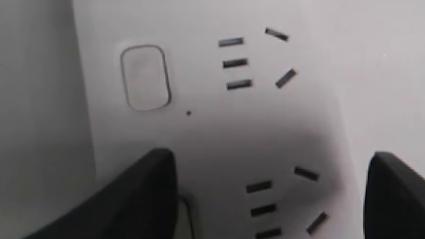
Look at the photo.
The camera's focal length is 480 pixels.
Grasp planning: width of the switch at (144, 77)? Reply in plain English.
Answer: For the switch at (144, 77), the width is 1.1 cm.
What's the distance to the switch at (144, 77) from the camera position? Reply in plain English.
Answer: The picture puts the switch at (144, 77) at a depth of 12.7 cm.
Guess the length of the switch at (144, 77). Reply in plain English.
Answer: The real-world length of the switch at (144, 77) comes to approximately 1.7 cm.
